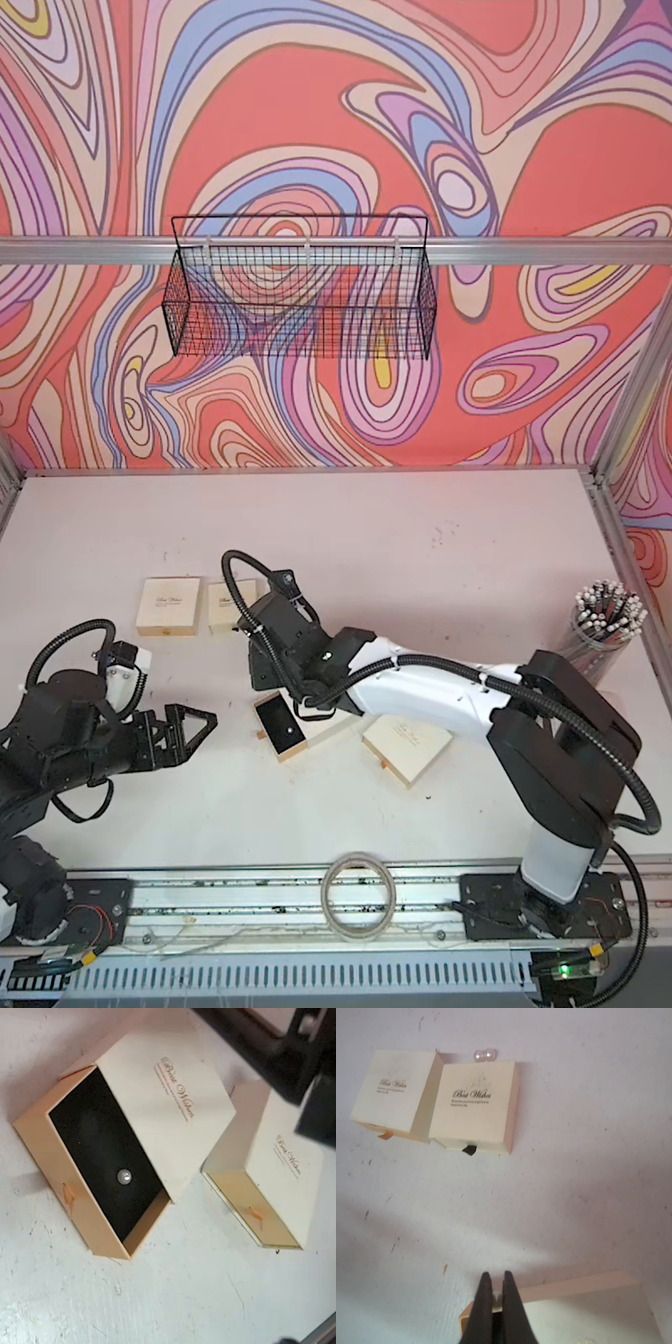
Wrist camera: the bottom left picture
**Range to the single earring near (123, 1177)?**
around 0.246 metres

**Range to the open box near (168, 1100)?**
around 0.264 metres

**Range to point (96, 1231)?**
around 0.234 metres

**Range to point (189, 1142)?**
around 0.274 metres

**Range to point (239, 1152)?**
around 0.328 metres

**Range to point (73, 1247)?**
around 0.246 metres

